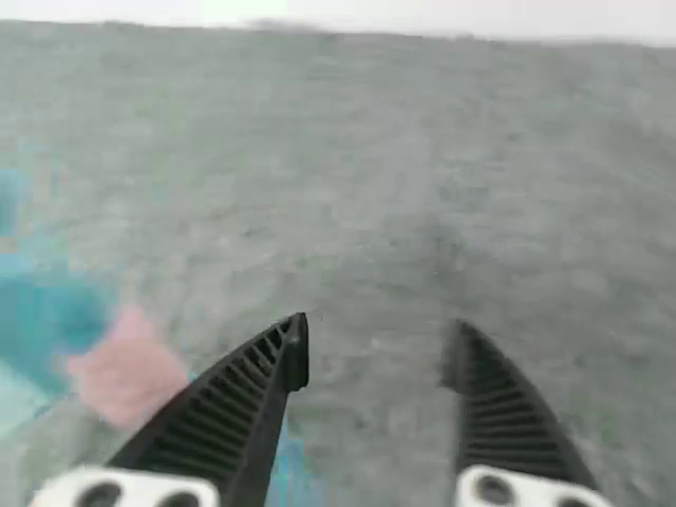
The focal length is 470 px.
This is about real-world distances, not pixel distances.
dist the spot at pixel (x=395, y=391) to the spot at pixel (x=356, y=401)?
2.3cm

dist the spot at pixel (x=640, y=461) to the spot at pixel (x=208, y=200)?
31.8cm

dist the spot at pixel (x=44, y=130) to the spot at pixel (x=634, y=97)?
48.4cm

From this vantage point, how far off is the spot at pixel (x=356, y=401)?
27.6cm

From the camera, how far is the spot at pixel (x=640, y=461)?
24.7cm

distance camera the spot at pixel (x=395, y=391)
27.6cm

